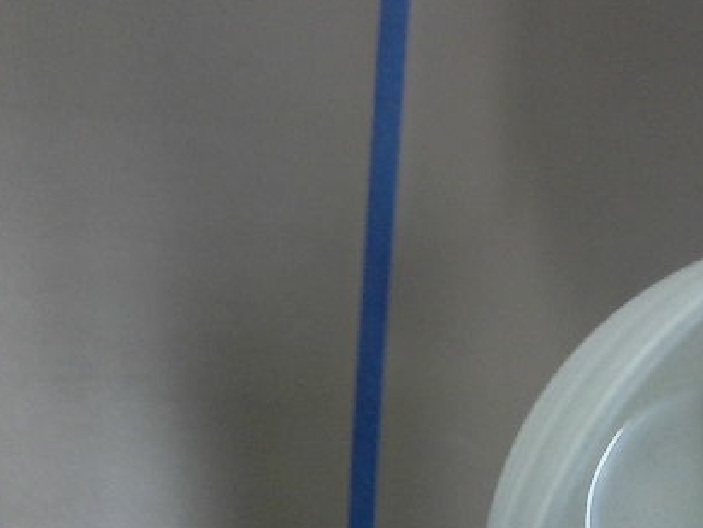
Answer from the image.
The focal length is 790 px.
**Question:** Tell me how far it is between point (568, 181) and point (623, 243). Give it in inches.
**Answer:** 1.2 inches

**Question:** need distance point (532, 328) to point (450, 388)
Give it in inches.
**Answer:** 1.5 inches

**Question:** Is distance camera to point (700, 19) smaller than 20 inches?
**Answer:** Yes

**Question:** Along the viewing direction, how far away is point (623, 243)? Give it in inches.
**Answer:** 11.3 inches

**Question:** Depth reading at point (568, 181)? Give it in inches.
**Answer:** 11.1 inches

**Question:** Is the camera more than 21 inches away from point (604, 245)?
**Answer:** No

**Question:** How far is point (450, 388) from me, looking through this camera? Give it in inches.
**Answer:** 11.4 inches

